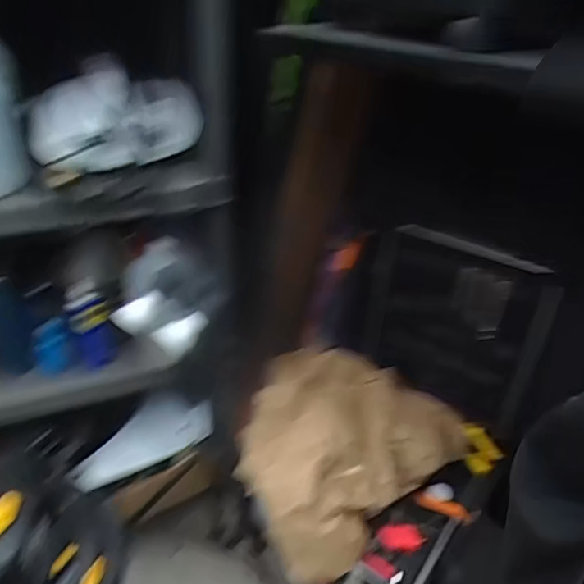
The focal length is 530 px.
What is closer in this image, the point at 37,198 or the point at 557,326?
the point at 37,198

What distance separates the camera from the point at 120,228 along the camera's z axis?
3.396ft

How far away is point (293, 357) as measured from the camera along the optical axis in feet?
3.895

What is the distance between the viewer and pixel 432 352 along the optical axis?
125.2 cm

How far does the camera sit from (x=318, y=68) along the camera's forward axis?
764 mm

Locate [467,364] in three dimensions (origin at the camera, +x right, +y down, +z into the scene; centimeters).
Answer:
(40.1, 16.6, 121.0)

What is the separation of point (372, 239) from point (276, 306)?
28.9 centimetres

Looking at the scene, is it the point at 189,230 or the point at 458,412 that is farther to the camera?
the point at 458,412

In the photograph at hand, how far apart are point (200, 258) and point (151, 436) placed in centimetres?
46.1

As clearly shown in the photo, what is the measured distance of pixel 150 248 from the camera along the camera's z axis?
109.9 cm

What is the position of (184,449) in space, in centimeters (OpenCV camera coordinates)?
(-25.4, 37.3, 126.2)

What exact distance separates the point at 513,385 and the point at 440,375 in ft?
0.511

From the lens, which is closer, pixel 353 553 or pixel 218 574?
pixel 353 553

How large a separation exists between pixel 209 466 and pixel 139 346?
1.179ft

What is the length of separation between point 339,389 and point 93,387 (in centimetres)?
55.2

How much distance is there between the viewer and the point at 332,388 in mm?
1079

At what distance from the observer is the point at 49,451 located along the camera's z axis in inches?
46.66

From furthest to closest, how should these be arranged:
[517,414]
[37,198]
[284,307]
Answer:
[284,307], [517,414], [37,198]

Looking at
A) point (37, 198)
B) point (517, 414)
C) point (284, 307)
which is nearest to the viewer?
point (37, 198)

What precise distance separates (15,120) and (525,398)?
3.757 ft

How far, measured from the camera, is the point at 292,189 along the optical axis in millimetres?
1035

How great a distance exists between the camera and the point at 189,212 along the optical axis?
99.1cm

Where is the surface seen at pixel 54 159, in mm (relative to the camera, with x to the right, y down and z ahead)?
(-428, -238, 956)
